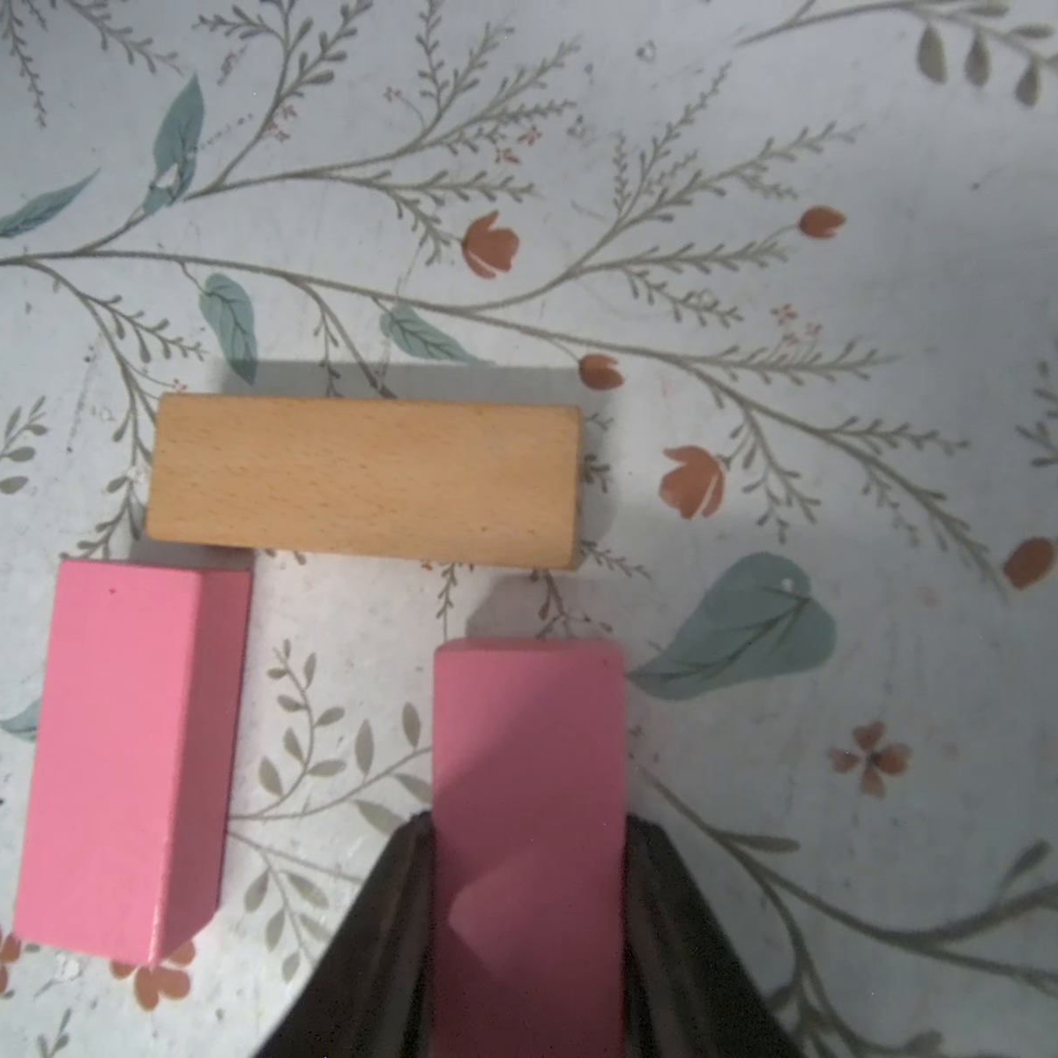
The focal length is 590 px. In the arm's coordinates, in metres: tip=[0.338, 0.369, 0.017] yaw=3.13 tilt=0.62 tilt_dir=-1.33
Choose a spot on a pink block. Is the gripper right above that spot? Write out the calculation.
Pink block: pixel (532, 733)
Spot straight below the gripper: (539, 857)
Offset right in the image ≈ 0.001 m
Offset up in the image ≈ 0.021 m
Image right, in the arm's axes = (cos(yaw), sin(yaw)) = (cos(3.13), sin(3.13)) = (-1.000, 0.012)
Image up, in the arm's axes = (-sin(yaw), cos(yaw)) = (-0.012, -1.000)
Move = offset right × image right + offset up × image up = 0.001 × (-1.000, 0.012) + 0.021 × (-0.012, -1.000) = (-0.001, -0.021) m
Goal = tip + move = (0.338, 0.369) + (-0.001, -0.021) = (0.337, 0.348) m
Length of the move = √((-0.001)² + (-0.021)²) = 0.021 m
Lined up (within 0.02 m)? 0.021 ≥ 0.02, so no
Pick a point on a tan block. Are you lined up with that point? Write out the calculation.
Tan block: pixel (365, 482)
Spot straight below the gripper: (539, 857)
Offset right in the image ≈ -0.028 m
Offset up in the image ≈ 0.056 m
Image right, in the arm's axes = (cos(yaw), sin(yaw)) = (cos(3.13), sin(3.13)) = (-1.000, 0.012)
Image up, in the arm's axes = (-sin(yaw), cos(yaw)) = (-0.012, -1.000)
Move = offset right × image right + offset up × image up = -0.028 × (-1.000, 0.012) + 0.056 × (-0.012, -1.000) = (0.027, -0.056) m
Goal = tip + move = (0.338, 0.369) + (0.027, -0.056) = (0.365, 0.313) m
Length of the move = √(0.027² + (-0.056)²) = 0.062 m
Lined up (within 0.02 m)? 0.062 ≥ 0.02, so no
